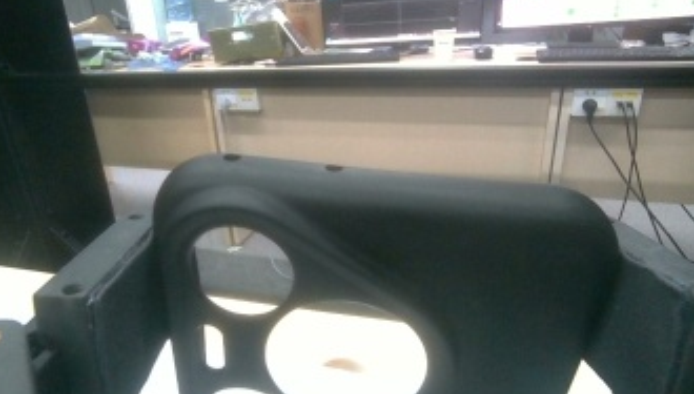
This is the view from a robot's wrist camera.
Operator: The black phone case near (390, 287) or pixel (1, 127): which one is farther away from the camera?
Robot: Pixel (1, 127)
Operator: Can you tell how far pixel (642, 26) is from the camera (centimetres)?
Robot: 163.9 cm
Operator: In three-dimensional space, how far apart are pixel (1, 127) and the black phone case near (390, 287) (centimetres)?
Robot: 160.0 cm
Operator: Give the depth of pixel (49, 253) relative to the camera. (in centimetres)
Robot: 146.6 cm
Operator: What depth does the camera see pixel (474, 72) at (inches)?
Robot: 50.8 in
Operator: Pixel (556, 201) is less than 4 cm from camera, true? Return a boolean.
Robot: False
